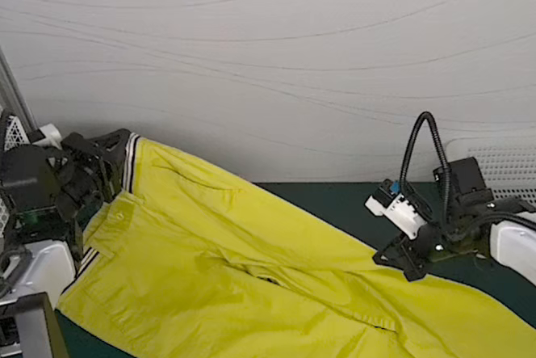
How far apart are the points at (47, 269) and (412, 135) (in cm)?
50.9
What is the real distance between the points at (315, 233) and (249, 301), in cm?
18.8
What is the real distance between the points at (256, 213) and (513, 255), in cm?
41.1
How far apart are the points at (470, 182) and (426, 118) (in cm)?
10.6
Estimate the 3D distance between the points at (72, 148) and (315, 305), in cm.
46.7
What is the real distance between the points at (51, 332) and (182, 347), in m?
0.45
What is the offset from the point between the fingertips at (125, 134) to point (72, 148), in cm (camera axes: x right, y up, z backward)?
-4.4, -3.6, 9.3
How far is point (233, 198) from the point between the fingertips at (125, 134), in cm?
19.2
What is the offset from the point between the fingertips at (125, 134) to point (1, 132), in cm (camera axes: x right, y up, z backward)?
-10.0, -2.9, 17.2
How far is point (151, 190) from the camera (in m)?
0.94
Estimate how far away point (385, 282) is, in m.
1.06
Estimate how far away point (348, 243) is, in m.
0.94
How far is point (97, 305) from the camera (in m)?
1.04
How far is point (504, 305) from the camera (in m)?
1.03
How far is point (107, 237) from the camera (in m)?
1.06
